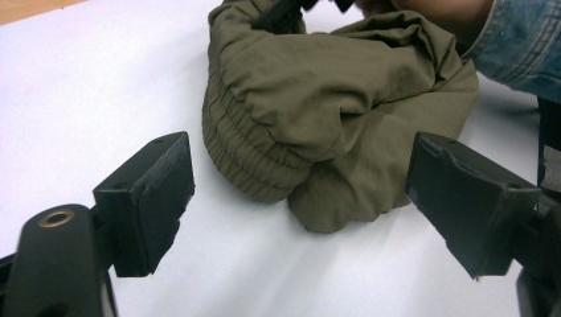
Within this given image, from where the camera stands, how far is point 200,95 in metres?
0.266

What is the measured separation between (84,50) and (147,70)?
68 millimetres

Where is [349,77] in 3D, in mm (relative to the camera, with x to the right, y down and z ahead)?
(41, -49, 171)

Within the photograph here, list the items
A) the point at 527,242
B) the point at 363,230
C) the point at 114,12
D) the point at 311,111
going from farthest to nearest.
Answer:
1. the point at 114,12
2. the point at 363,230
3. the point at 311,111
4. the point at 527,242

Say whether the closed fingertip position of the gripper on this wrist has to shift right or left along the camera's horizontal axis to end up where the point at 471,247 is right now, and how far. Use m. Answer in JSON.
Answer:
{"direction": "right", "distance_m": 0.042}

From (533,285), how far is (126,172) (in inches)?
4.04

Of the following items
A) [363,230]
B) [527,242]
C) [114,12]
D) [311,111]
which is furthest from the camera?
[114,12]

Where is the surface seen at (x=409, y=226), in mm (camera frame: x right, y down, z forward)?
(98, 51, 217)

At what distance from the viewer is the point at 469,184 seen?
0.078 meters

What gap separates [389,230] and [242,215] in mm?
108

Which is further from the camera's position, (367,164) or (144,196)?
(367,164)

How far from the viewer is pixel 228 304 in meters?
0.164

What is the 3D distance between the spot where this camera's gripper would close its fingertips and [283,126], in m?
0.056

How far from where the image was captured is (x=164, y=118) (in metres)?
0.242

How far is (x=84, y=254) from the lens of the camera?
2.25 inches

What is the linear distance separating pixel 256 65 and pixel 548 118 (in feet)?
1.220

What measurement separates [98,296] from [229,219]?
5.86 inches

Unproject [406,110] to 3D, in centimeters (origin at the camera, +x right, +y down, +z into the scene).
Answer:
(8.8, -3.4, 19.9)

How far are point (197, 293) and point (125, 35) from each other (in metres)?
0.280

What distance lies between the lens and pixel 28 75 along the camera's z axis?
0.247 m

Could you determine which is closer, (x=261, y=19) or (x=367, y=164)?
(x=367, y=164)

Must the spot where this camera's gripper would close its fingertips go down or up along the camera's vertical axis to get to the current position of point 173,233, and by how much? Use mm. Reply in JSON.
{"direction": "down", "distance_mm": 21}

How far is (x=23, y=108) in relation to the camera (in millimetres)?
225

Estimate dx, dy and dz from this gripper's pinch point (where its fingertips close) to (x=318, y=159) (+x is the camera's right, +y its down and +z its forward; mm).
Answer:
(13, -2, 63)

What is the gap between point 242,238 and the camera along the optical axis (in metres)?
0.189

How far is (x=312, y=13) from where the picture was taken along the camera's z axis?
0.384 m

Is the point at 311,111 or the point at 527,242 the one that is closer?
the point at 527,242
